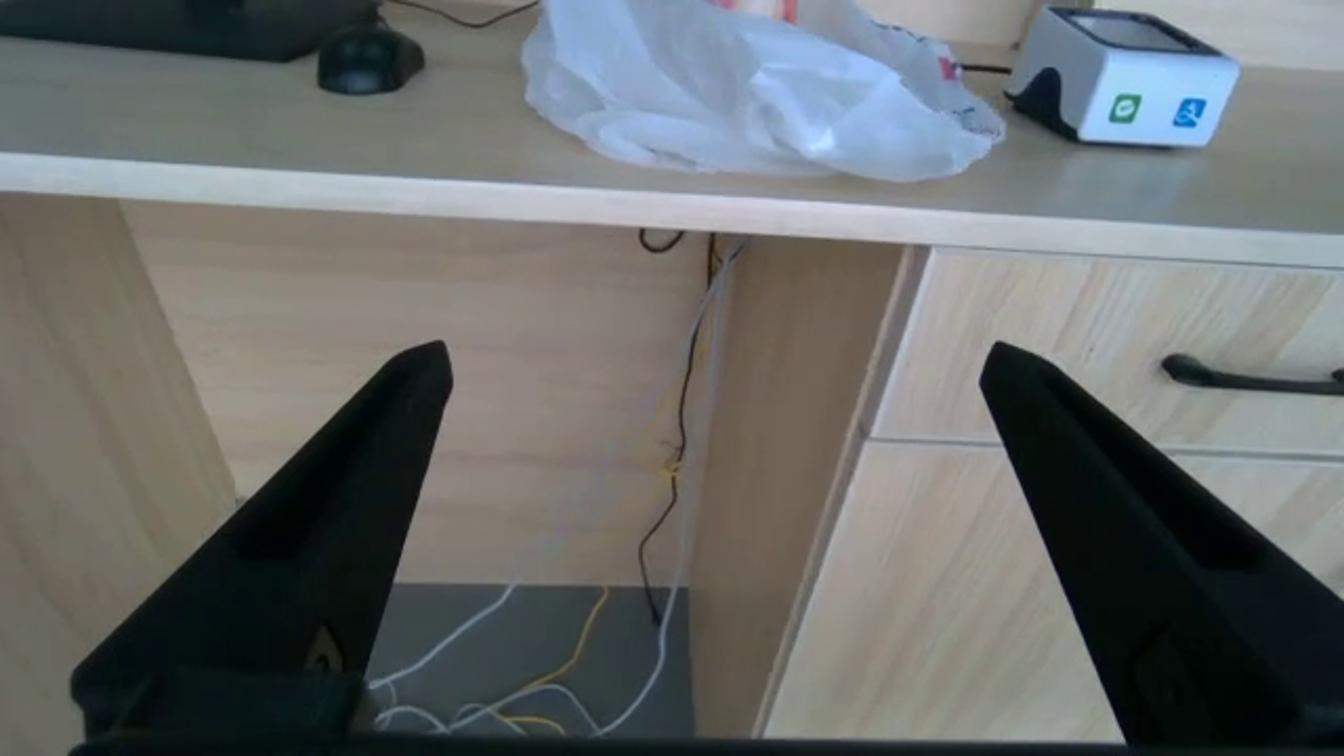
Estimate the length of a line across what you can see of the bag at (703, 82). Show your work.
True size: about 28.7 cm
Edge pixels: (524, 73), (977, 96)
Apparent size = sqrt((977 - 524)^2 + (96 - 73)^2) = 454 px
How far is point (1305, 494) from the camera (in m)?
0.533
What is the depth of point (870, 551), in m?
0.515
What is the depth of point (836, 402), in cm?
48.1
